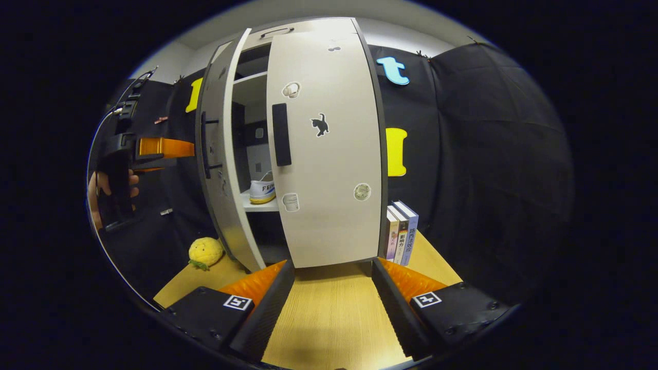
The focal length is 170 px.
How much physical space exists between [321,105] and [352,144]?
123 mm

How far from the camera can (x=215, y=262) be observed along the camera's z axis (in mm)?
538

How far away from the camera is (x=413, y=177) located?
893mm

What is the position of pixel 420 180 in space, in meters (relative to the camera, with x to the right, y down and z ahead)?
(0.564, -0.065, 0.905)

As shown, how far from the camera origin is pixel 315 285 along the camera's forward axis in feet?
1.544

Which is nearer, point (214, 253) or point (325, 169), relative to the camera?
point (325, 169)

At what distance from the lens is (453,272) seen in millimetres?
400

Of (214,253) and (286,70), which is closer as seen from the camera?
(286,70)

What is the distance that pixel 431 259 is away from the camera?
0.511 m

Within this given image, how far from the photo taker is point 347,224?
1.323 ft

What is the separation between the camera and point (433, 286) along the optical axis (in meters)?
0.073

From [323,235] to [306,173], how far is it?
7.13 inches

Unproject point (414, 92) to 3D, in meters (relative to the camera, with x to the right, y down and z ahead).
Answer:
(0.533, -0.695, 0.760)

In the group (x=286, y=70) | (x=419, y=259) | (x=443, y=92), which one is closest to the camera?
(x=286, y=70)

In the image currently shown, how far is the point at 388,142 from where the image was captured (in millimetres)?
819

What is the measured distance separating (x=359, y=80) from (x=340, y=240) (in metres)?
0.469

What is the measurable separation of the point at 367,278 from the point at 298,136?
0.545 meters

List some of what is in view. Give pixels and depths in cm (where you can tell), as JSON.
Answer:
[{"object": "tabletop", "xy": [329, 314]}, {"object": "plush toy", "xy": [204, 252], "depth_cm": 50.4}, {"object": "shoe cabinet", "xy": [241, 82], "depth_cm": 35.7}]
